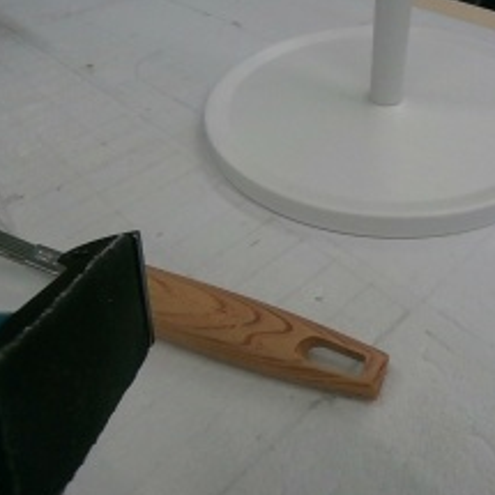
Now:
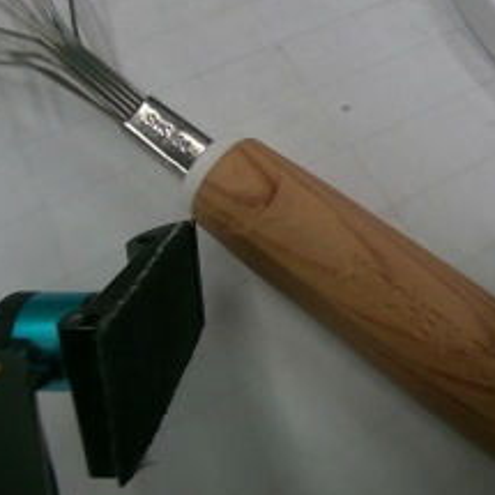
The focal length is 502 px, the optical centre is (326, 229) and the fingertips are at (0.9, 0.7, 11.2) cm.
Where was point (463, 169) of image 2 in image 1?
[228, 247]
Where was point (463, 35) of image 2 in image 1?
[224, 184]
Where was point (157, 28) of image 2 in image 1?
[42, 217]
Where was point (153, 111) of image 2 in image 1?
[42, 256]
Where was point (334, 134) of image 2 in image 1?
[154, 248]
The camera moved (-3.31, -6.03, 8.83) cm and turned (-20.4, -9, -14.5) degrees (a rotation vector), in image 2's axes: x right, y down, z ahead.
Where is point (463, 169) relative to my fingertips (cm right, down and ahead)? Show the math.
Same point in image 1: (228, 247)
Lens distortion: small
With the camera's turn undone = (228, 247) rotated by (20.4, 9, 14.5) degrees = (327, 49)
Shift in x = 327 - 463 = -136 px
Pixels from centre = 327 - 326 = 1 px
Depth = (focal length * move right - pixels from centre * move ahead) / shift = (502 * (-3.31) - 1 * 8.83) / (-136) = (-1661.62 - 8.83) / (-136) = -1670.45 / (-136) = 12.3 cm
Right of the camera = (x - centre x) * depth / focal length = (463 - 326) * 12.3 / 502 = 3.4 cm
Down from the camera = (y - centre y) * depth / focal length = (169 - 229) * 12.3 / 502 = -1.5 cm
Offset = (right, down, depth) - fingertips = (3.4, -1.5, 12.3) - (0.9, 0.7, 11.2) = (2.5, -2.2, 1.1) cm
Is that point where the fingertips would close? no
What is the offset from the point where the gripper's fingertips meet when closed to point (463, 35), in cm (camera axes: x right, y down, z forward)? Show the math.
Same point in image 1: (224, 184)
Lens distortion: small
With the camera's turn undone = (224, 184) rotated by (20.4, 9, 14.5) degrees = (337, -24)
Shift in x = 337 - 463 = -126 px
Pixels from centre = 337 - 326 = 11 px
Depth = (focal length * move right - pixels from centre * move ahead) / shift = (502 * (-3.31) - 11 * 8.83) / (-126) = (-1661.62 - 97.13) / (-126) = -1758.75 / (-126) = 14.0 cm
Right of the camera = (x - centre x) * depth / focal length = (463 - 326) * 14.0 / 502 = 3.8 cm
Down from the camera = (y - centre y) * depth / focal length = (35 - 229) * 14.0 / 502 = -5.4 cm
Offset = (right, down, depth) - fingertips = (3.8, -5.4, 14.0) - (0.9, 0.7, 11.2) = (2.9, -6.1, 2.8) cm
Is that point where the fingertips would close? no
